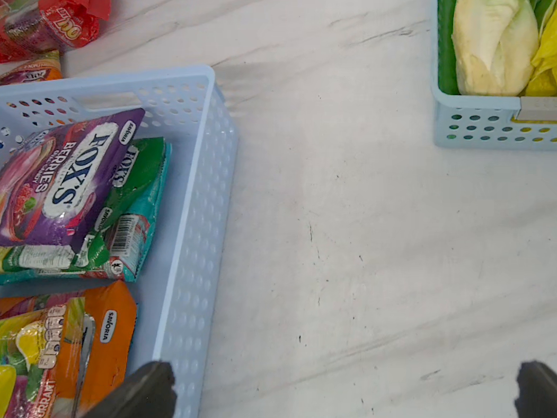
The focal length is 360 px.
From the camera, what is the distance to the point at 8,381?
11.85 inches

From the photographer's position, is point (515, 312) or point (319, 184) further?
point (319, 184)

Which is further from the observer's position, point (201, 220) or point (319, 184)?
point (319, 184)

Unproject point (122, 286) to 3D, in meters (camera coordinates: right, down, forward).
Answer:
(-0.132, 0.061, 0.352)

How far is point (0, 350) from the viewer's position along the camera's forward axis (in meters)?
0.301

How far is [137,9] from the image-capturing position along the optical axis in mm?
540

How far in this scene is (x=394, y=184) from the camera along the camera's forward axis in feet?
1.070

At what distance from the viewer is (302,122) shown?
0.384 metres

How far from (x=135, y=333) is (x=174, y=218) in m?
0.102

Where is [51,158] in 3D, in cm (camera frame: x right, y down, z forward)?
(-20.5, -4.6, 37.3)

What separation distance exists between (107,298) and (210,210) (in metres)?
0.109

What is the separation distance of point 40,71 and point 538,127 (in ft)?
1.926

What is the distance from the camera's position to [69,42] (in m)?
0.526

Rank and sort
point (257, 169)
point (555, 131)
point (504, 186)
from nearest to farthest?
point (555, 131)
point (504, 186)
point (257, 169)

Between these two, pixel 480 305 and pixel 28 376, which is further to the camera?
pixel 28 376

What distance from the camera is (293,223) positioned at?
1.131 ft

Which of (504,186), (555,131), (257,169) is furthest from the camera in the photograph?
(257,169)

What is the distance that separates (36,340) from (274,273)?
17.4cm

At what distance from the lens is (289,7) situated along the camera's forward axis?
456 mm

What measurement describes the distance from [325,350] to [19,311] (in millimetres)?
260

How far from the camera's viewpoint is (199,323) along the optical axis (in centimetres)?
31.2

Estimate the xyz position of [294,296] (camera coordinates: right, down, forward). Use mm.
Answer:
(17, 70, 321)

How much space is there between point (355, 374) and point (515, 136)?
229mm
